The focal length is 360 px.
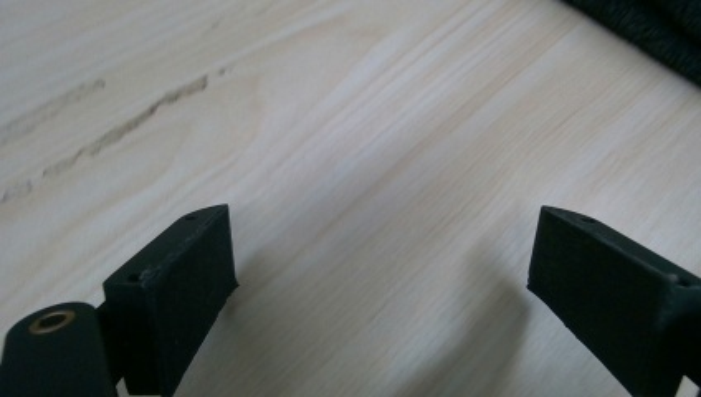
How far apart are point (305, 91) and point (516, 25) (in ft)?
0.313

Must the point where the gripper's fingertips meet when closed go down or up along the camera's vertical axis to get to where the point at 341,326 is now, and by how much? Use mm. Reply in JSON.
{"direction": "down", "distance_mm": 29}

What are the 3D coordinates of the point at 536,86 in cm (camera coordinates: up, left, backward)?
(4.3, -7.2, -13.8)

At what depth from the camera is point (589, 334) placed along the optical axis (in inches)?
2.94

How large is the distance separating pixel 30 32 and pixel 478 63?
0.179 metres

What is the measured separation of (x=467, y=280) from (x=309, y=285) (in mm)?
47

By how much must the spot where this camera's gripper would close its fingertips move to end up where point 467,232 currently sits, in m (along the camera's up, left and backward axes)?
(-0.003, -0.027, 0.000)

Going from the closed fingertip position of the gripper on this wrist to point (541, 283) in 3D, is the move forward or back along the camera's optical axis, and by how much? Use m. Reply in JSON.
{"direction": "back", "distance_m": 0.023}

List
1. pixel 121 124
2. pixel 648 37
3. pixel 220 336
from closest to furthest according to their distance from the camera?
pixel 220 336, pixel 121 124, pixel 648 37

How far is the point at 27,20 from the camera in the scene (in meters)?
0.145

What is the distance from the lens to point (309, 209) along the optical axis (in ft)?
0.379

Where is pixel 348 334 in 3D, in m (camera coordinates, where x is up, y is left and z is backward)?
(-0.038, 0.001, -0.101)

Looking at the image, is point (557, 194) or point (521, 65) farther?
point (521, 65)

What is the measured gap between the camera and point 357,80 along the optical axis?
137mm

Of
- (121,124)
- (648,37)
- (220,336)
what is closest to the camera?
(220,336)

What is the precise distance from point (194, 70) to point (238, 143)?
0.039 meters

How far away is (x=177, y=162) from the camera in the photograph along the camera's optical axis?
0.396 feet

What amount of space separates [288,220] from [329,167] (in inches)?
0.90

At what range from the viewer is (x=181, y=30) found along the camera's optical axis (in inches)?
5.71

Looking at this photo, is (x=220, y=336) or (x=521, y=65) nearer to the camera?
(x=220, y=336)

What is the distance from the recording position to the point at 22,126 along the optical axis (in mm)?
124

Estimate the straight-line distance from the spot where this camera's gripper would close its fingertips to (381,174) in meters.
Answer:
0.018

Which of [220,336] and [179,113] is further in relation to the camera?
[179,113]

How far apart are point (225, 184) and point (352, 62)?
6.8 cm

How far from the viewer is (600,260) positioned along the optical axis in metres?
0.071

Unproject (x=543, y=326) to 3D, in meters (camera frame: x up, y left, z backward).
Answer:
(-0.037, -0.055, -0.102)

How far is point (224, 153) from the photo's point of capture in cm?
12.3
